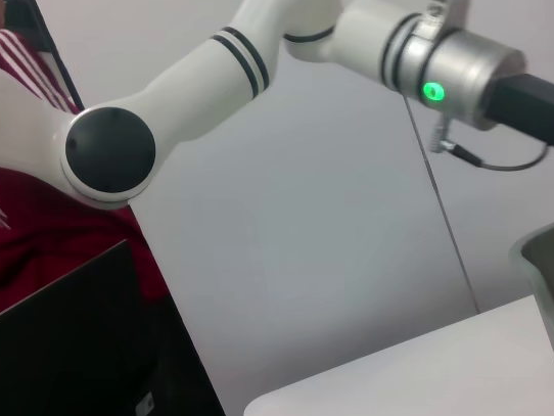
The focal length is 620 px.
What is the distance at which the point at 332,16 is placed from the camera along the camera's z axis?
0.508 m

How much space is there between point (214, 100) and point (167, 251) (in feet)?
1.380

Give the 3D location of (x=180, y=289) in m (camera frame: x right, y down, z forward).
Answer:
(-0.137, 0.116, 0.879)

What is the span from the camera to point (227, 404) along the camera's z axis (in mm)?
918

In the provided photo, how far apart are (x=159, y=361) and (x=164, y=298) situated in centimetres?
10.2

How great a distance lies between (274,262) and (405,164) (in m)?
0.223

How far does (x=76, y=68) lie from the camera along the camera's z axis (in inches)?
32.29

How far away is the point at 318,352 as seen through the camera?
2.915 ft

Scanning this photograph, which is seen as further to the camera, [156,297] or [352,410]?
[156,297]

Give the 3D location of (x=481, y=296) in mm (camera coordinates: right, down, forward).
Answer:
(284, 123, 857)

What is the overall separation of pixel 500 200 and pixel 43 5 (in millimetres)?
645

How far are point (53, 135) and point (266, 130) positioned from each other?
1.253ft

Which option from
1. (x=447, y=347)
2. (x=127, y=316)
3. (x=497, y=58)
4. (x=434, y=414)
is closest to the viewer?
(x=497, y=58)

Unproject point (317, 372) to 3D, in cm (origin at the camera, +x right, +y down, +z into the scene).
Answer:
(5.9, 23.9, 89.6)

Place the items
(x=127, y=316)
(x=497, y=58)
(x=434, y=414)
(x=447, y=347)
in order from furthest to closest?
(x=127, y=316) > (x=447, y=347) > (x=434, y=414) > (x=497, y=58)

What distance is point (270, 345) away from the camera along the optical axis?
2.922ft

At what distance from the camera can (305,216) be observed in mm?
842

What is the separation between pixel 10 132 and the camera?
1.496 ft

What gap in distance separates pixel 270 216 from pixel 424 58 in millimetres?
421

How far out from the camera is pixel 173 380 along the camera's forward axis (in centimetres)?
105.2

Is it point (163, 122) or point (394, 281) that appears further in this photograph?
point (394, 281)

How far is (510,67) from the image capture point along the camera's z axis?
0.440m

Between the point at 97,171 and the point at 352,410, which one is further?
the point at 352,410
